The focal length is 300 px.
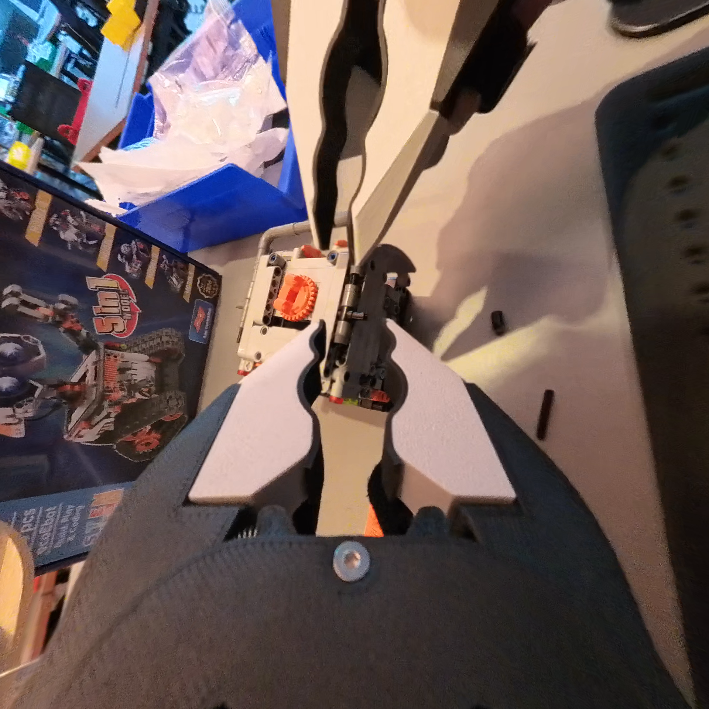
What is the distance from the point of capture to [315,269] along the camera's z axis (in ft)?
0.58

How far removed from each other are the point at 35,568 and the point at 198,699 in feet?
1.16

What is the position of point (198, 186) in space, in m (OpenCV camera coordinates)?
(-0.149, -0.161, 0.285)

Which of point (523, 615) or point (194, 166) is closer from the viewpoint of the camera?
point (523, 615)

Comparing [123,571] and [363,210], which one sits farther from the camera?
[363,210]

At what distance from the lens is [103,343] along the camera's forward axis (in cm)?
28.5

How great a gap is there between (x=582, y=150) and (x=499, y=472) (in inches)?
10.20

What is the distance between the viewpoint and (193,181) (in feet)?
0.92

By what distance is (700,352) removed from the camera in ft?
0.49

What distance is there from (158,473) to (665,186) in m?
0.27

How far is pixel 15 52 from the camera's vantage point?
360.8 cm

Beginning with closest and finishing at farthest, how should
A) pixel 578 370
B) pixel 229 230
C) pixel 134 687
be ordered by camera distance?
pixel 134 687 < pixel 578 370 < pixel 229 230

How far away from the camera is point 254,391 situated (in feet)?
0.30

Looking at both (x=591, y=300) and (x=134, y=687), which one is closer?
(x=134, y=687)

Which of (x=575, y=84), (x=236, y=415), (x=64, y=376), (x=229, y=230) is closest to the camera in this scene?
(x=236, y=415)

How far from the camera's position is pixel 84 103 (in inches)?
85.34

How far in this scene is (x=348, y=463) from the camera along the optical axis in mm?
255

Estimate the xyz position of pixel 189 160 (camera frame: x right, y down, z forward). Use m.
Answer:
(-0.168, -0.198, 0.303)

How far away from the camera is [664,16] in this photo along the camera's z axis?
197mm

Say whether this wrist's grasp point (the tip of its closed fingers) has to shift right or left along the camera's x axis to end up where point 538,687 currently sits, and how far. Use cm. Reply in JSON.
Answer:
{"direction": "right", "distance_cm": 2.3}

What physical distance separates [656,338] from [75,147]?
331.7cm

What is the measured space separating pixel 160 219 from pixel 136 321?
138 millimetres

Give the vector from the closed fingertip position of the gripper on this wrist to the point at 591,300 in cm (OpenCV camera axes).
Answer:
(15.2, -1.9, 3.9)

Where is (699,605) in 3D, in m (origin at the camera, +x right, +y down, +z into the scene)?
(0.160, 0.116, 0.138)

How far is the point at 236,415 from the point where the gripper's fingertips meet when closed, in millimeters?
83

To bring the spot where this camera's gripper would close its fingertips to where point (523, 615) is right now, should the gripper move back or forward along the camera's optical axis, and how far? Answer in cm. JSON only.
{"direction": "back", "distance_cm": 10.8}

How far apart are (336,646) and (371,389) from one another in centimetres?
14.5
